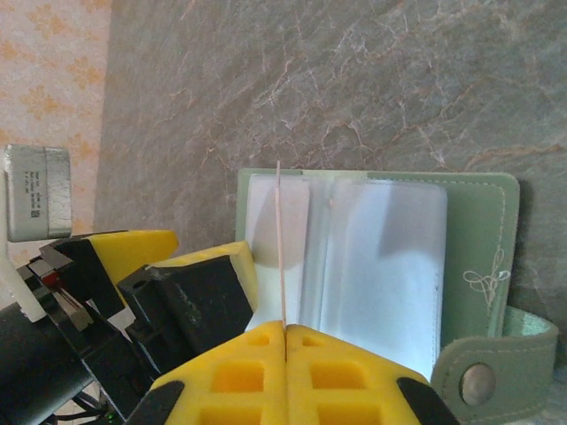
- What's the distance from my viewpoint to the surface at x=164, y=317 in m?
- approximately 0.149 m
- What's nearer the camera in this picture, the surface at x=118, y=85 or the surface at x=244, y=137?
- the surface at x=244, y=137
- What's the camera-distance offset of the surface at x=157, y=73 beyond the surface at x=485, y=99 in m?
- approximately 0.281 m
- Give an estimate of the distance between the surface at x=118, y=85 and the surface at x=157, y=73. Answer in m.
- approximately 0.192 m
